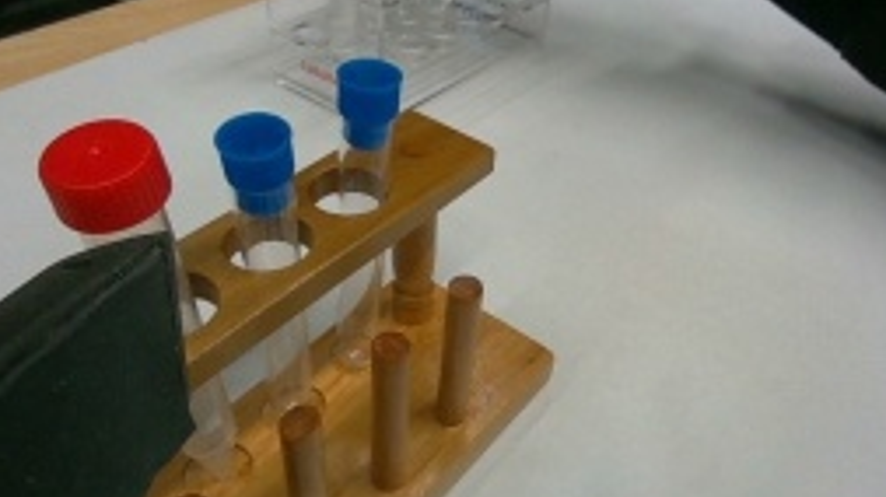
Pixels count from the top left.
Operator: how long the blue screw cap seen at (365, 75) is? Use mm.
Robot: 22 mm.
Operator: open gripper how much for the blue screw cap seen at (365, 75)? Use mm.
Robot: 15 mm.
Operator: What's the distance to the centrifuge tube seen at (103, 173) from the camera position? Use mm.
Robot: 135 mm.
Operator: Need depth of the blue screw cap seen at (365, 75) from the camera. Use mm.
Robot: 190 mm.
